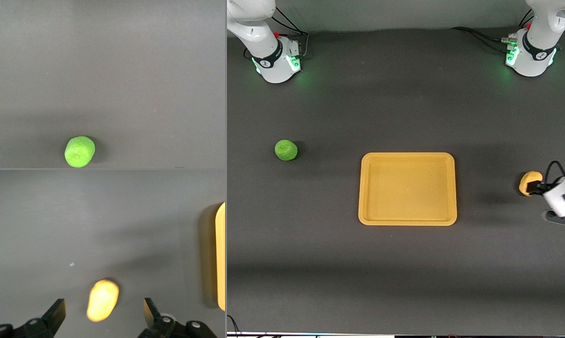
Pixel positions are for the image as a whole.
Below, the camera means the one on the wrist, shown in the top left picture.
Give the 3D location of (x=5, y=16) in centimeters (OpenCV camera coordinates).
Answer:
(-26.1, -16.3, 55.9)

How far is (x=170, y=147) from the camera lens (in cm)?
59.1

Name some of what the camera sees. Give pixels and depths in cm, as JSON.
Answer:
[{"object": "apple", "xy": [80, 151], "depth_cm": 53.6}]

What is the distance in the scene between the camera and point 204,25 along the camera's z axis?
541mm

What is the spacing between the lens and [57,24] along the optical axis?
556mm

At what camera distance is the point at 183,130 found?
582mm

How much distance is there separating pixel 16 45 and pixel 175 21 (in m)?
0.395

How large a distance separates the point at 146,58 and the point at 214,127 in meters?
0.260

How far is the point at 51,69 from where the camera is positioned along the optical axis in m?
0.573

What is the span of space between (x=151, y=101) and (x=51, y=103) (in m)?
0.262

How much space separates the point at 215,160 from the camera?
1.938 feet

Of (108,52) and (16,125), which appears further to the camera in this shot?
(16,125)

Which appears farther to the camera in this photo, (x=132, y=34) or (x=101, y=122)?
(x=101, y=122)

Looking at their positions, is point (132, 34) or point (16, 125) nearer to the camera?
point (132, 34)

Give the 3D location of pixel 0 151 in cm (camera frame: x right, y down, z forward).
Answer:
(-31.1, 18.8, 61.4)

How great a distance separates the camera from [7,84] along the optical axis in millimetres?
584

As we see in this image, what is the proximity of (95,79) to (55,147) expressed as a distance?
218 mm

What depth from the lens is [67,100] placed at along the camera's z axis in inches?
22.99
